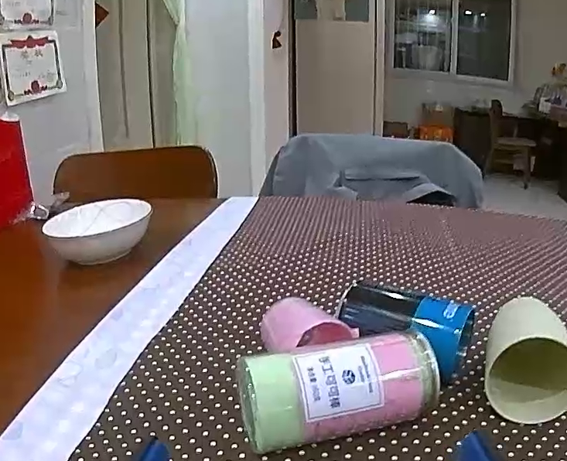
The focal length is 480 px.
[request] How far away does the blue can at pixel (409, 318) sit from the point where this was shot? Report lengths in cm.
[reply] 36.6 centimetres
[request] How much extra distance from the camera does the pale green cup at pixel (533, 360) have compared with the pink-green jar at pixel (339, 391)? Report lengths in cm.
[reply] 6.3 centimetres
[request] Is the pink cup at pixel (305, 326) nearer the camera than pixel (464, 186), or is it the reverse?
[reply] The pink cup at pixel (305, 326)
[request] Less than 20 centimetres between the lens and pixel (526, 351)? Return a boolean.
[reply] False
